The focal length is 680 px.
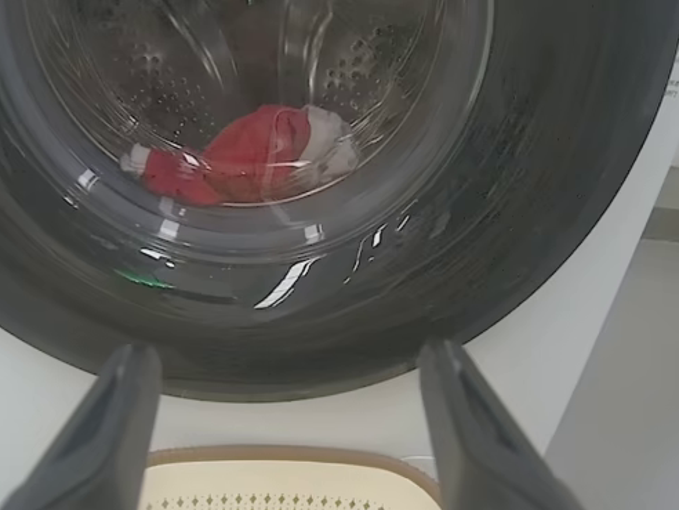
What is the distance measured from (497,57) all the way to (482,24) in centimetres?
2.1

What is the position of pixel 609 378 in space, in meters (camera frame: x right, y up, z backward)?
(0.353, -0.162, -0.909)

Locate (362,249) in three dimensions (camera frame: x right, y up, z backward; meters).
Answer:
(0.014, 0.003, -0.428)

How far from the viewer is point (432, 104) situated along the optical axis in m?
0.422

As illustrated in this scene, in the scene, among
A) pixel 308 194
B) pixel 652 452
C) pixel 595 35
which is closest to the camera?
pixel 595 35

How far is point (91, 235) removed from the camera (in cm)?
41.7

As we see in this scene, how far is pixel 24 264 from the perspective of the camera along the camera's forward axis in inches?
15.79

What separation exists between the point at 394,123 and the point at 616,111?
140mm

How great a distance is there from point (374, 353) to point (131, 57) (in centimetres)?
25.7

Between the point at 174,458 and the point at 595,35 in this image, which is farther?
the point at 174,458

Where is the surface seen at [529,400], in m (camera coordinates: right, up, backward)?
(0.146, -0.112, -0.531)

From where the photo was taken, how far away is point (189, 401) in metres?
0.500

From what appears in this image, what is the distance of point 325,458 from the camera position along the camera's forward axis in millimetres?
532

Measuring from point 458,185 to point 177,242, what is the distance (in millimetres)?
189

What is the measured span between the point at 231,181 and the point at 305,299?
0.117m

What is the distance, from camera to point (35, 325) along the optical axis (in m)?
0.417

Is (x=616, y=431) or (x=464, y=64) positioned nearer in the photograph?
(x=464, y=64)

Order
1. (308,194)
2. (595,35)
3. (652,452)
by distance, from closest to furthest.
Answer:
(595,35)
(308,194)
(652,452)

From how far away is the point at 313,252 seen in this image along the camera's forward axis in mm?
450

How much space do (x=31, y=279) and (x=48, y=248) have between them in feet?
0.077

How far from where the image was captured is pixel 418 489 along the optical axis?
51.8 centimetres

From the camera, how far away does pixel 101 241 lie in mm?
420
